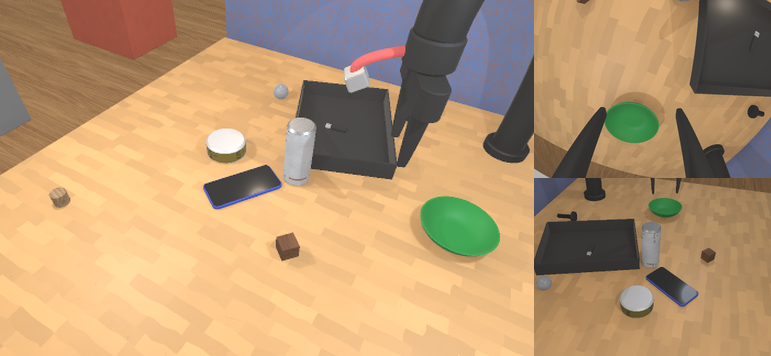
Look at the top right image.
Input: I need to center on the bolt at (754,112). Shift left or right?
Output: Right!
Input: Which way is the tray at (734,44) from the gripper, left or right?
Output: Right, judging by the image.
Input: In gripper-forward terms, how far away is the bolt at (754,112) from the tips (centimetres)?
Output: 11.9 cm.
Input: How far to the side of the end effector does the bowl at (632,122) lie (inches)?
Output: Estimate: 1.4 in left.
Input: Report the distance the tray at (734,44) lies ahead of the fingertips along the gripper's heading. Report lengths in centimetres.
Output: 14.6 cm along the approach axis.
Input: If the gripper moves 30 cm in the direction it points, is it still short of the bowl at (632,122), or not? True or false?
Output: False
